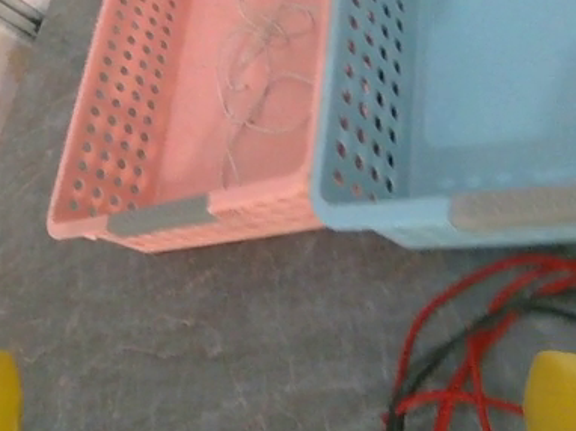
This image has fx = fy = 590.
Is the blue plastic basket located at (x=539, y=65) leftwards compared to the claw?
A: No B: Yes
A
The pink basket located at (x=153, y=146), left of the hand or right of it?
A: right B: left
B
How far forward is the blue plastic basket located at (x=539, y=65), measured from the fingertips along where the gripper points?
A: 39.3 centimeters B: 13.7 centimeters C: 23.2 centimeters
C
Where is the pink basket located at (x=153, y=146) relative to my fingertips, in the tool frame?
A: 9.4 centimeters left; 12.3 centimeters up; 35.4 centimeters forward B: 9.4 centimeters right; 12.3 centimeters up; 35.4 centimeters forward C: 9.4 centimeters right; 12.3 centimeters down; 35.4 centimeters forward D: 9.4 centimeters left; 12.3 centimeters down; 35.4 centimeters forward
D
